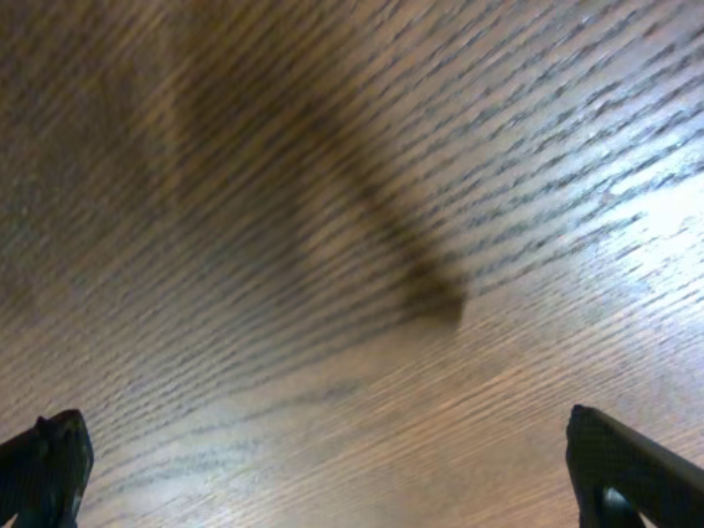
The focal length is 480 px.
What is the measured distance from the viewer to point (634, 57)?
8.9 centimetres

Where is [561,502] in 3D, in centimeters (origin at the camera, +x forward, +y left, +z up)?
(15.5, -6.6, -7.5)

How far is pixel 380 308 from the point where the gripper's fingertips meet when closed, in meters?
0.034

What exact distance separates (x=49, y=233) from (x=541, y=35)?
0.109 metres

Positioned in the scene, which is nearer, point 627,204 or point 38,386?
point 627,204

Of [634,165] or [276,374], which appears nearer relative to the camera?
[634,165]

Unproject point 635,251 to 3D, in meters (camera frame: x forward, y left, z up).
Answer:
(0.109, -0.062, 0.003)

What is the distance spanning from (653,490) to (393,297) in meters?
0.059

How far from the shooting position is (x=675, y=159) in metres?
0.099

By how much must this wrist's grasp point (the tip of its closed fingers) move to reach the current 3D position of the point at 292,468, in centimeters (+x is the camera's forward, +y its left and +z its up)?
(5.0, 1.1, -2.8)

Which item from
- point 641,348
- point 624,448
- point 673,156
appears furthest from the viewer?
point 641,348

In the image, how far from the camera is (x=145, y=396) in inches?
5.08

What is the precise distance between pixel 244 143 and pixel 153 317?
0.169 feet

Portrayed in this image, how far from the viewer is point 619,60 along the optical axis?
0.292 feet

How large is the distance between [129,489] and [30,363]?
0.057 meters

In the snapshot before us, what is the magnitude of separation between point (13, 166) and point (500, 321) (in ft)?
0.377

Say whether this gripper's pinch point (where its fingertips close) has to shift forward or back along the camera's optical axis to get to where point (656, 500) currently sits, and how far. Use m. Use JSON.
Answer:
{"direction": "back", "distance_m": 0.025}

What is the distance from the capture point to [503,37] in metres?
0.086

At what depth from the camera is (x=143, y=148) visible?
0.094 metres

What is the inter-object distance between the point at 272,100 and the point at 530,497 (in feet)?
0.465

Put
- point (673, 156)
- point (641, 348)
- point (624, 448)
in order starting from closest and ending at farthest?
point (624, 448) → point (673, 156) → point (641, 348)

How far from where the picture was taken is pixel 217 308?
11.4cm

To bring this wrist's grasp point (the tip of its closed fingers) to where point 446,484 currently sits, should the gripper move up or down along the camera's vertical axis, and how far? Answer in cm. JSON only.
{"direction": "down", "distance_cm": 3.4}

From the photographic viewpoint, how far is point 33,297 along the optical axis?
0.366 ft

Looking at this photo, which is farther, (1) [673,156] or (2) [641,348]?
(2) [641,348]

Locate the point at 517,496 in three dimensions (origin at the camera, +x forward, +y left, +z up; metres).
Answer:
(0.153, -0.051, -0.073)

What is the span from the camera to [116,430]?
136mm
